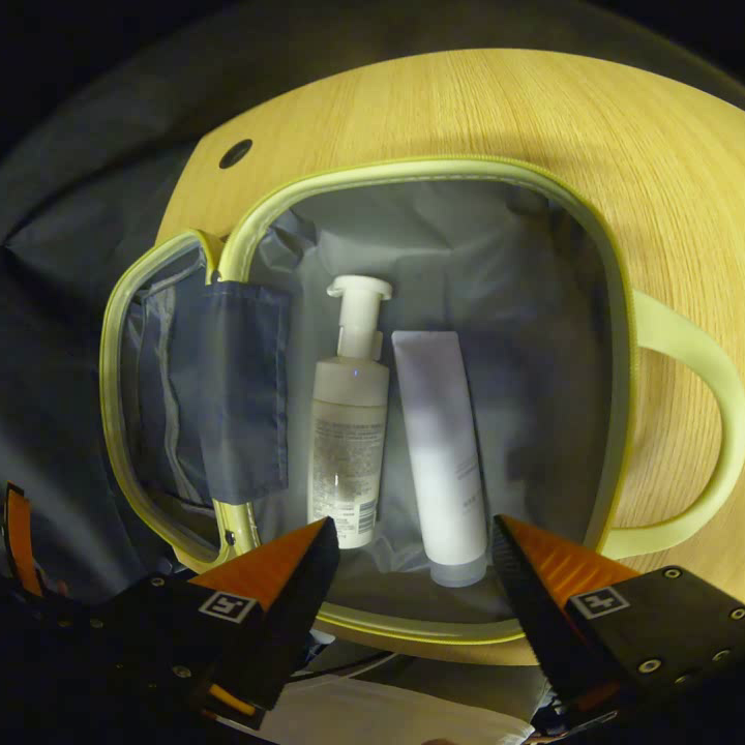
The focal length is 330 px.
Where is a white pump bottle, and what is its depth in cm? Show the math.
Pixel: (351, 414)
Opposite edges: (310, 409), (386, 414)
Size in the image = √((386 − 310)² + (414 − 409)²) = 76 px
Physical size ≈ 4.4 cm
Depth = focal length × physical size / size in the image = 330 × 4.4 / 76 = 19.1 cm
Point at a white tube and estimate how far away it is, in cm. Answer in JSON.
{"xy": [444, 445], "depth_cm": 17.5}
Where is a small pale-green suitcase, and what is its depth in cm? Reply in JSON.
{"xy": [617, 341], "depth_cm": 11.1}
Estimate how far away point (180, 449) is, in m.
0.25
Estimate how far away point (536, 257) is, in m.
0.16
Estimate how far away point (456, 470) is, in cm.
17.4
